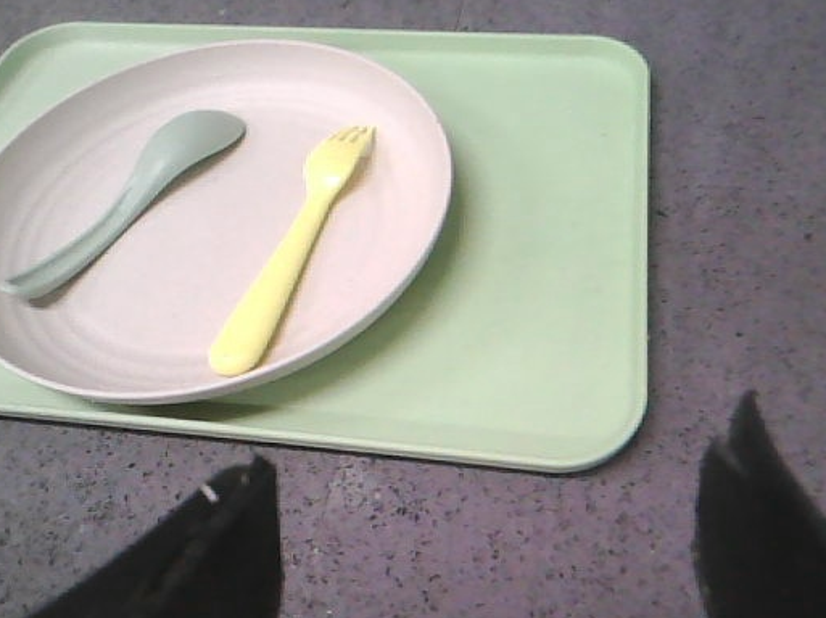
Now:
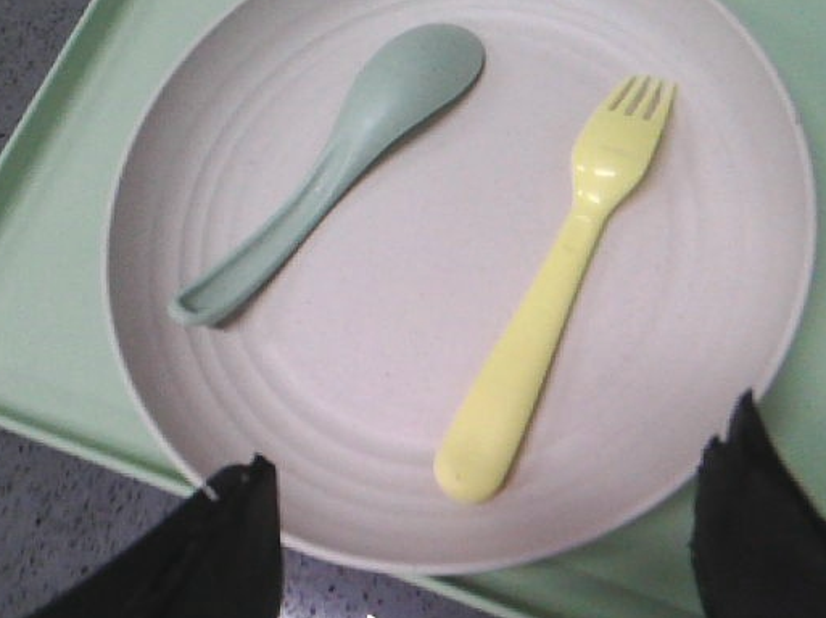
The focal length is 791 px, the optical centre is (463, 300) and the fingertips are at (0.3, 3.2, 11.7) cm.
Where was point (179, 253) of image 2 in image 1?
[9, 261]
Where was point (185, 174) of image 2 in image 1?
[16, 215]
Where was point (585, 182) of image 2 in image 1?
[315, 184]
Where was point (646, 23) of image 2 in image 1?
[352, 94]
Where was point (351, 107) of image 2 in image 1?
[145, 158]
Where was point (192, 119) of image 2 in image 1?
[23, 180]
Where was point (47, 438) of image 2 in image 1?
out of view
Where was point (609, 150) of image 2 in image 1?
[329, 162]
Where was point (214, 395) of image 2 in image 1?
[36, 345]
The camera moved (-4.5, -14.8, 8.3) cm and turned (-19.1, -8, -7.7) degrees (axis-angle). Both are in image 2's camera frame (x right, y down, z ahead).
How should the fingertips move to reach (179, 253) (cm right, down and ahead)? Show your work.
In image 1: (9, 261)
Lens distortion: small
Without the rotation = (9, 261) rotated by (19.1, 8, 7.7) degrees = (142, -62)
Parallax in y = -62 - 253 = -315 px
Pixels from centre = -62 - 300 = -362 px
Depth = (focal length × move down - pixels from centre × move ahead) / parallax = (791 × (-14.8) - (-362) × 8.3) / (-315) = (-11706.8 - (-3004.6)) / (-315) = -8702.2 / (-315) = 27.6 cm
Right of the camera = (x - centre x) × depth / focal length = (179 - 463) × 27.6 / 791 = -9.9 cm
Down from the camera = (y - centre y) × depth / focal length = (253 - 300) × 27.6 / 791 = -1.6 cm
Offset = (right, down, depth) - fingertips = (-9.9, -1.6, 27.6) - (0.3, 3.2, 11.7) = (-10.2, -4.8, 15.9) cm
Between the fingers? no
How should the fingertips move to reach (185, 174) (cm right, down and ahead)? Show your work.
In image 1: (16, 215)
Lens distortion: small
Without the rotation = (16, 215) rotated by (19.1, 8, 7.7) degrees = (147, -113)
Parallax in y = -113 - 174 = -287 px
Pixels from centre = -113 - 300 = -413 px
Depth = (focal length × move down - pixels from centre × move ahead) / parallax = (791 × (-14.8) - (-413) × 8.3) / (-287) = (-11706.8 - (-3427.9)) / (-287) = -8278.9 / (-287) = 28.8 cm
Right of the camera ≈ -10.0 cm
Down from the camera ≈ -4.5 cm
Offset = (right, down, depth) - fingertips = (-10.0, -4.5, 28.8) - (0.3, 3.2, 11.7) = (-10.3, -7.7, 17.1) cm
Between the fingers? no
